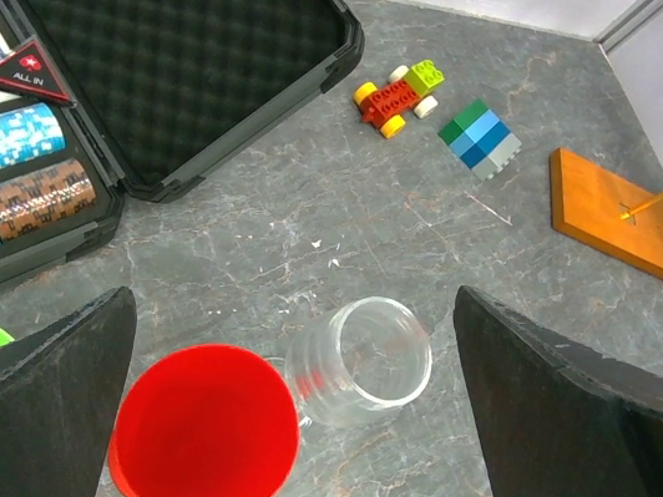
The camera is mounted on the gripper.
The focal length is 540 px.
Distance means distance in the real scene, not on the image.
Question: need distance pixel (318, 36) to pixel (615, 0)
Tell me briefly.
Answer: The distance is about 699 millimeters.

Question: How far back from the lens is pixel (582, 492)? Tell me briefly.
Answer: It's about 85 millimeters away.

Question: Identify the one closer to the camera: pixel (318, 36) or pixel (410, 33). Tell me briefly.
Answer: Closer: pixel (318, 36)

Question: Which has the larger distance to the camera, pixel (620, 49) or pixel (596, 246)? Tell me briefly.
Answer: Pixel (620, 49) lies farther out.

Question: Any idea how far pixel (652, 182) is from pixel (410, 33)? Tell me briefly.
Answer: Approximately 417 millimeters.

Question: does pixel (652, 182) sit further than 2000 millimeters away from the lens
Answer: No.

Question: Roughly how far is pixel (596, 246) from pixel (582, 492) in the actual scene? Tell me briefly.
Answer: It's about 654 millimeters.

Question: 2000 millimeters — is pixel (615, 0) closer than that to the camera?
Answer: Yes.

